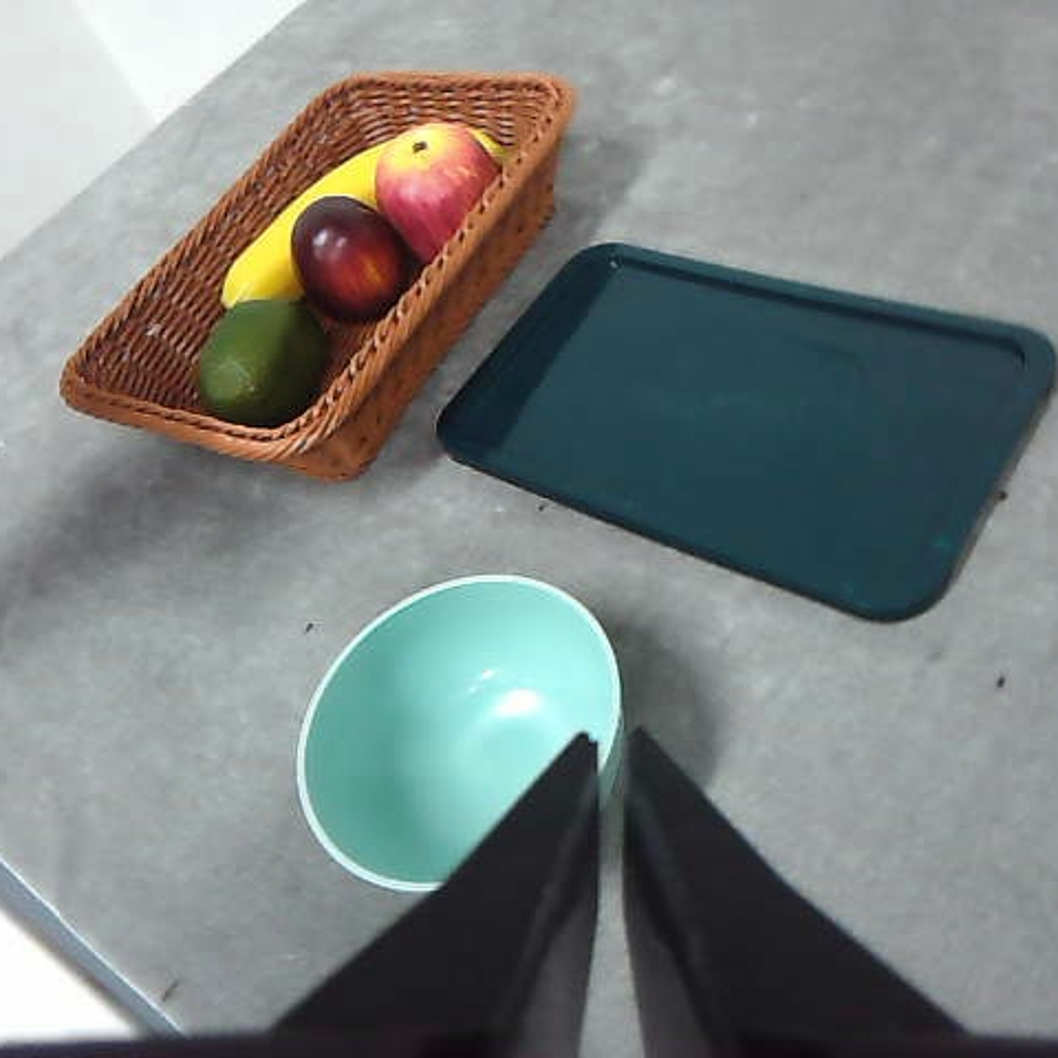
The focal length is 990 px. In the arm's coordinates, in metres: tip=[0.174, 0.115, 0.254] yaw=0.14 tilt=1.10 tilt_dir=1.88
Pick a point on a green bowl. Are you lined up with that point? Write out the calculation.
Green bowl: at (452, 699)
Going straight down, the gripper lands: below the image
Error right in the image ≈ -0.133 m
Error up in the image ≈ 0.151 m
Image right, in the arm's axes = (cos(yaw), sin(yaw)) = (cos(0.14), sin(0.14)) = (0.990, 0.140)
Image up, in the arm's axes = (-sin(yaw), cos(yaw)) = (-0.140, 0.990)
Move = error right · image right + error up · image up = -0.133 · (0.990, 0.140) + 0.151 · (-0.140, 0.990) = (-0.153, 0.131) m
New position = tip + move = (0.174, 0.115) + (-0.153, 0.131) = (0.021, 0.246) m
Length of the move = √((-0.153)² + 0.131²) = 0.201 m
Lined up (within 0.02 m)? 0.201 ≥ 0.02, so no
